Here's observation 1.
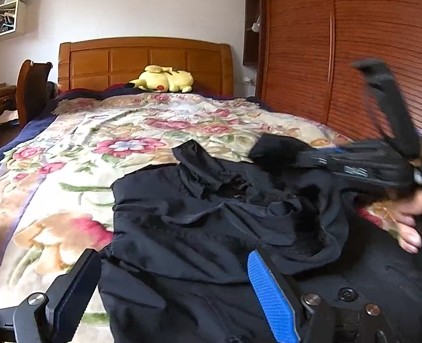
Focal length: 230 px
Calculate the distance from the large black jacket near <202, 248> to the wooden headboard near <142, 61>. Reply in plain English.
Around 1691 mm, point to point.

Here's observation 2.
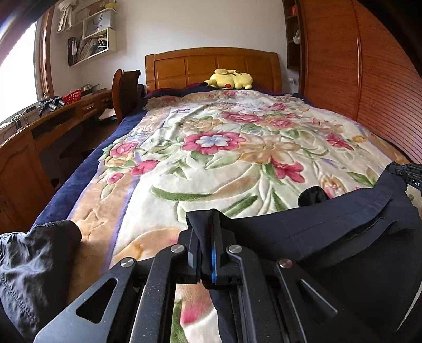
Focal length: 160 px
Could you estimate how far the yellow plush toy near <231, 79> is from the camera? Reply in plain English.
About 1229 mm from the camera.

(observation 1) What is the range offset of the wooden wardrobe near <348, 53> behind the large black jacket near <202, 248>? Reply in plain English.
About 660 mm.

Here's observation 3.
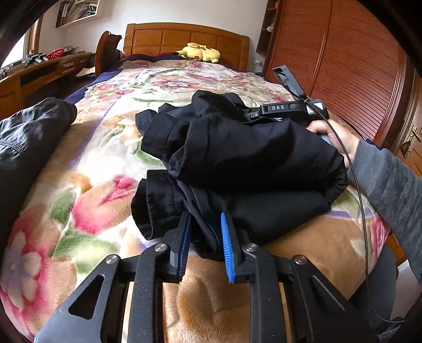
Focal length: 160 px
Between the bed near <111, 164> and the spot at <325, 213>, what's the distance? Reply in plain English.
Somewhere around 287 mm.

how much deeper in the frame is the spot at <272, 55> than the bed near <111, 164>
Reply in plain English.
My estimate is 1073 mm.

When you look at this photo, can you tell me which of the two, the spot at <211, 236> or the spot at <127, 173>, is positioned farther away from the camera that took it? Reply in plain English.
The spot at <127, 173> is the more distant one.

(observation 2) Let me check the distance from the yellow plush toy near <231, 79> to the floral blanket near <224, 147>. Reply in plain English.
1095 mm

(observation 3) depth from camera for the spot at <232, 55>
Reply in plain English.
Roughly 1470 mm.

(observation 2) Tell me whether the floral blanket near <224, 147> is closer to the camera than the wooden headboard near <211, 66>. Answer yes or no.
Yes.

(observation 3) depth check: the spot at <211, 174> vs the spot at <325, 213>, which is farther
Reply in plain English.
The spot at <325, 213> is further.

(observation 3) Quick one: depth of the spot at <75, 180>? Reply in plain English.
About 155 mm.

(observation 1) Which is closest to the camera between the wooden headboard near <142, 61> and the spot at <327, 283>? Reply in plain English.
The nearer one is the spot at <327, 283>.

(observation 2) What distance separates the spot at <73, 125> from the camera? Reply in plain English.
Its depth is about 838 mm.

